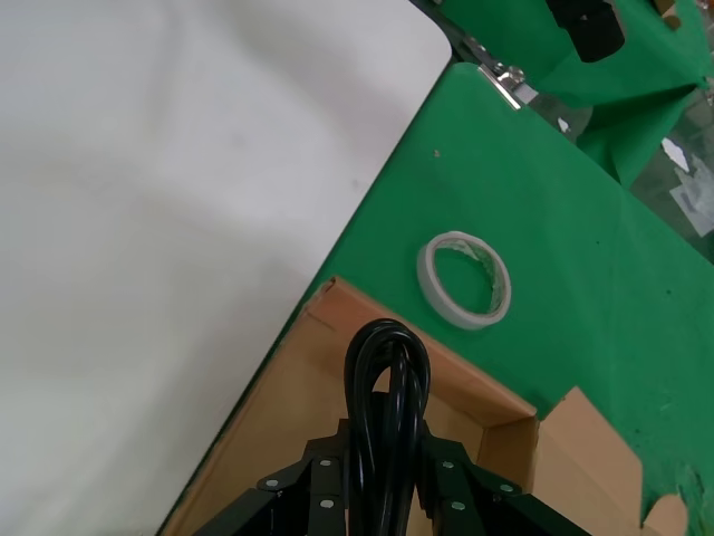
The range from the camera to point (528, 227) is 47.7 cm.
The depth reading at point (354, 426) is 14.0 cm.
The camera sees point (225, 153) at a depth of 33.9 cm.
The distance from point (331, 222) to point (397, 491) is 25.3 cm.
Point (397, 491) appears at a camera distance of 12.9 cm.
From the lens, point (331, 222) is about 35.7 cm away.
